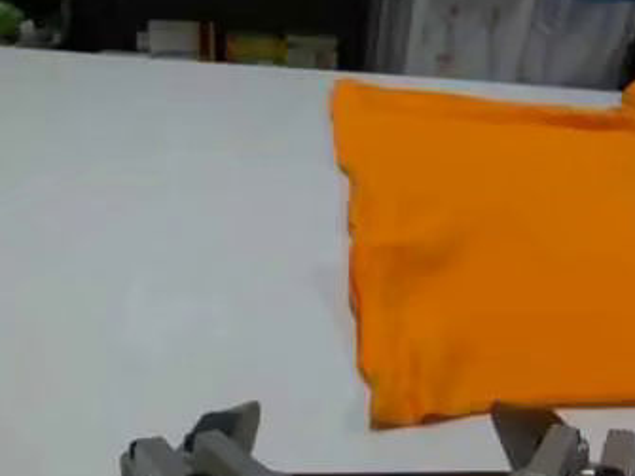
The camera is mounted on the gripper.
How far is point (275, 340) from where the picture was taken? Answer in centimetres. Roughly 31.6 centimetres.
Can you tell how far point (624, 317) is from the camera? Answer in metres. 0.344 metres from the camera.
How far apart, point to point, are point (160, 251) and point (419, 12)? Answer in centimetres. roughly 130.3 centimetres
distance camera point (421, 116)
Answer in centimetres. It's roughly 60.0 centimetres from the lens.
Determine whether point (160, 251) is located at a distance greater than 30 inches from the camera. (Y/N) N.
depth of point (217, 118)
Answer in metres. About 0.569 metres from the camera.
